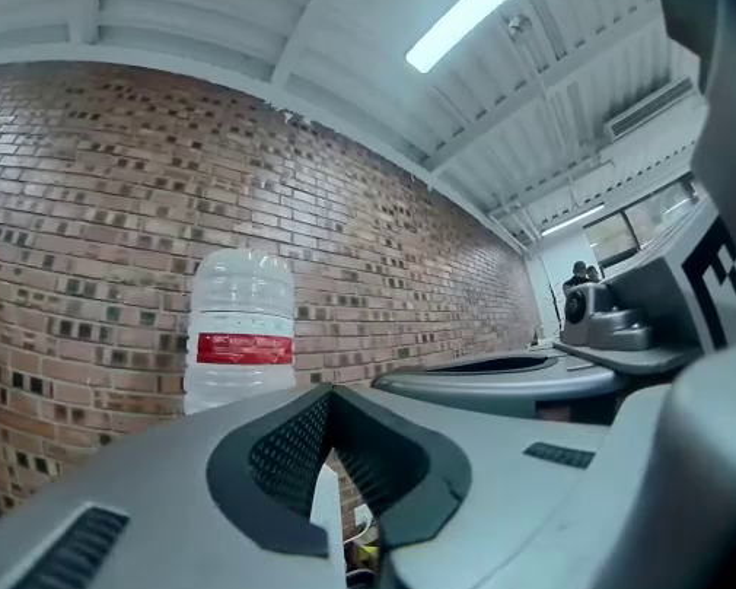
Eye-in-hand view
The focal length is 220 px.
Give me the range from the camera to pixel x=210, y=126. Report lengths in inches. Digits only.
25.9
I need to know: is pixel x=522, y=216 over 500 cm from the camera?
no
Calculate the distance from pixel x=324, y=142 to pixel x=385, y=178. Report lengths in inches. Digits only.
19.5
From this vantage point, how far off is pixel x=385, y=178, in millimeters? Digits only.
1409
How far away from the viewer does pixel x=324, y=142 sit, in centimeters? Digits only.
111.0
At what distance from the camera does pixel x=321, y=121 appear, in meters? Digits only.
1.147
